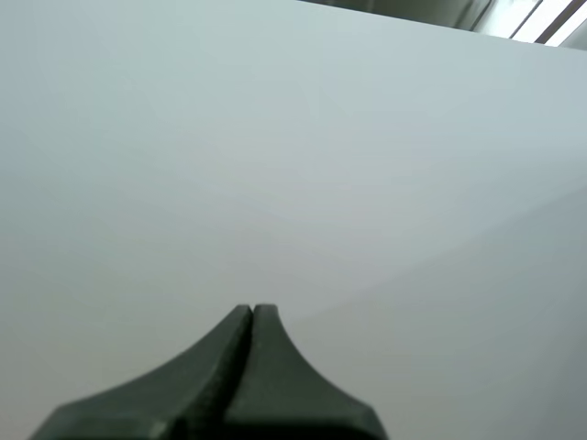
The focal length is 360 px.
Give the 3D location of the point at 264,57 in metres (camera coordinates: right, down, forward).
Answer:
(-0.050, -0.266, 0.564)

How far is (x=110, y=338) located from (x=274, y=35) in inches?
20.52

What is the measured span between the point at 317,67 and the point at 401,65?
0.13 meters

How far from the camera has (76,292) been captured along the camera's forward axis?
0.50 metres

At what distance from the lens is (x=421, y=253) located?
492mm

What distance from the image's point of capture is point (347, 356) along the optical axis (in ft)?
1.54

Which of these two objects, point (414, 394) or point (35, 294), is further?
point (35, 294)

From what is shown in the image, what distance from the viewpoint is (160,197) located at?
0.52 m

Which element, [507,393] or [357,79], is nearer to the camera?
[507,393]

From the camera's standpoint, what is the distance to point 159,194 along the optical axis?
1.720 ft

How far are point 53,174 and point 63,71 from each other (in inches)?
7.05

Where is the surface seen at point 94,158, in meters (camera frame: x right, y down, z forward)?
(-0.309, -0.100, 0.540)

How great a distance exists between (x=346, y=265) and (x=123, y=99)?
432 millimetres

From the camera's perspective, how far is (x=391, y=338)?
472mm

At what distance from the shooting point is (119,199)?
0.53m

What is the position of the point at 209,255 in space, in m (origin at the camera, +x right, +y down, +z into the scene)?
(-0.122, 0.045, 0.503)

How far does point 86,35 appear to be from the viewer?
23.20 inches

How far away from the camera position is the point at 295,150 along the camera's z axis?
0.53m

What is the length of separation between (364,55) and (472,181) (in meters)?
0.26

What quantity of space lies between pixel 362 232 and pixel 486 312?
19.6cm

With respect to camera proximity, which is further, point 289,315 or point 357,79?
point 357,79
